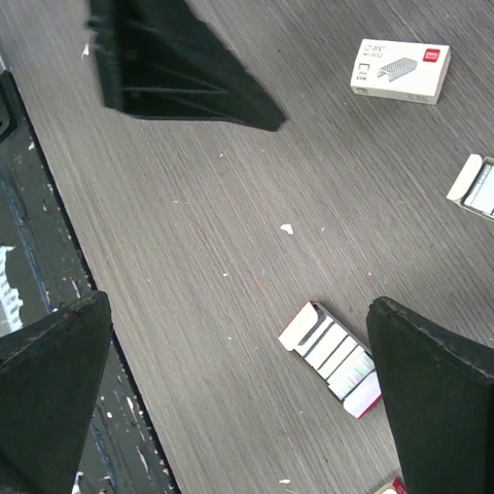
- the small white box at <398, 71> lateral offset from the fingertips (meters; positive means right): 0.098
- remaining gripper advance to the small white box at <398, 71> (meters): 0.180
